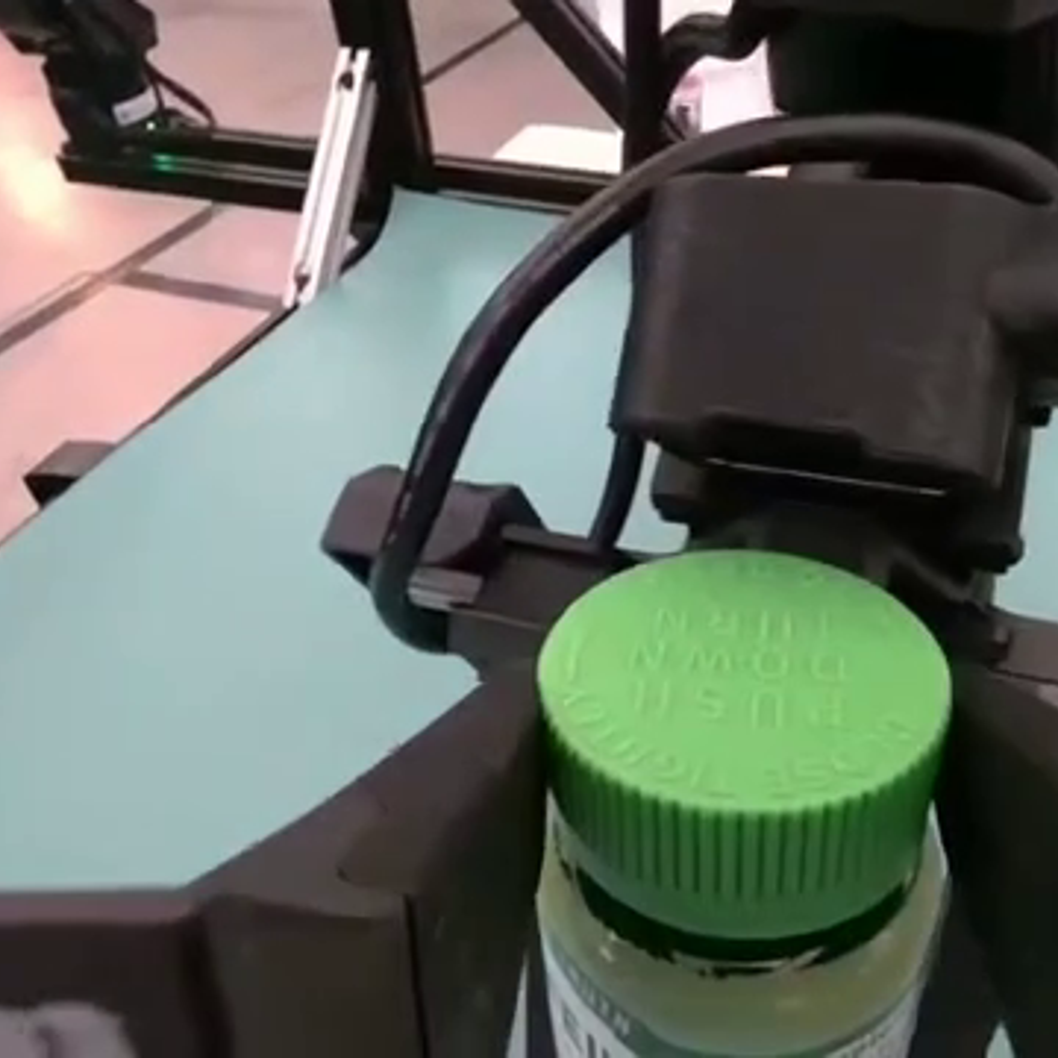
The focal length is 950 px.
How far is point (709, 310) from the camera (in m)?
0.111
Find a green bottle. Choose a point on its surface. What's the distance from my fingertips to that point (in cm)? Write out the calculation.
Where the fingertips would meet: at (731, 696), depth ≈ 10.9 cm
Green bottle: at (742, 674), depth ≈ 9.4 cm
Forward = object depth - fingertip depth = 9.4 - 10.9 = -1.5 cm
Right of the fingertips ≈ 0.0 cm
Down from the fingertips ≈ -0.5 cm
Total distance = √(forward² + right² + down²) = √((-1.5)² + 0.0² + (-0.5)²) = 1.6 cm
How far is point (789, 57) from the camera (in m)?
0.159
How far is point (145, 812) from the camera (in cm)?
30.0
